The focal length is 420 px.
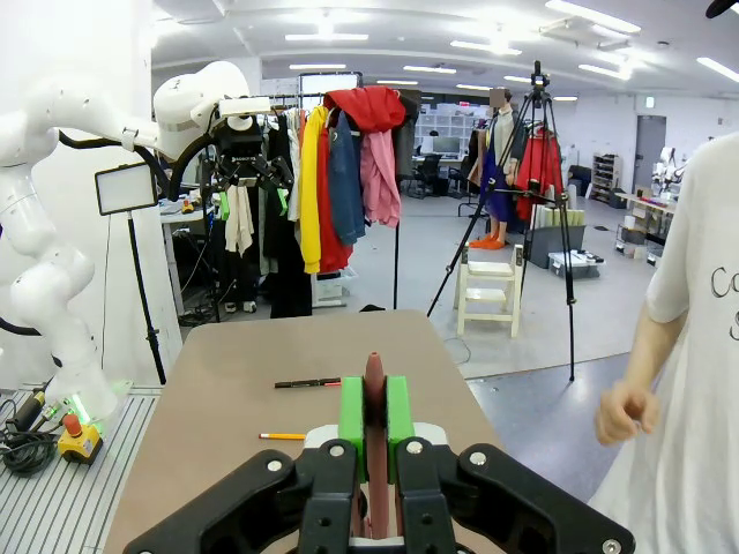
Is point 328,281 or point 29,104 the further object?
point 328,281

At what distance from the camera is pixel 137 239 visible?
173.0 centimetres

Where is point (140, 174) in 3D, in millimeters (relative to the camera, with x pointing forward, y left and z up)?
(1000, 627, 315)

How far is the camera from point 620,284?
3540 mm

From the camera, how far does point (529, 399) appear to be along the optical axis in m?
2.150

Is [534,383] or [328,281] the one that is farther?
[328,281]

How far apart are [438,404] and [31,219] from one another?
91.4 centimetres

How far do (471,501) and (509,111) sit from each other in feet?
16.238

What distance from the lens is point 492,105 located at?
4.469 meters

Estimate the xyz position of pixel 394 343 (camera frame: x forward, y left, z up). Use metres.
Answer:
(0.939, -0.055, -0.119)

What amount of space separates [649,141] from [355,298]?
5.462 meters

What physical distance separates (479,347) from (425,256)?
170.5 cm

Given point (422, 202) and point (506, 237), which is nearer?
point (506, 237)

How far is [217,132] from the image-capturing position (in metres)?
0.615

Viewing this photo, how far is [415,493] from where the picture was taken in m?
0.093

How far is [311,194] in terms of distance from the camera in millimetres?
1861

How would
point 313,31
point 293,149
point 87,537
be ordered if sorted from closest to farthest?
point 87,537
point 293,149
point 313,31

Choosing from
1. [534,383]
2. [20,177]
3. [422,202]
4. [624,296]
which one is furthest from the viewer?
[422,202]

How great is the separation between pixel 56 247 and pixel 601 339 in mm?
3011

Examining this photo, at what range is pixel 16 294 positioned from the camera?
2.093 ft

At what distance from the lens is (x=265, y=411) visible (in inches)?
28.21

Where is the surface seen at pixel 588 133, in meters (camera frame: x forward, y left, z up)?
(5.726, -3.463, 2.493)

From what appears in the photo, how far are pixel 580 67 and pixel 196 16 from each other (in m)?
5.046
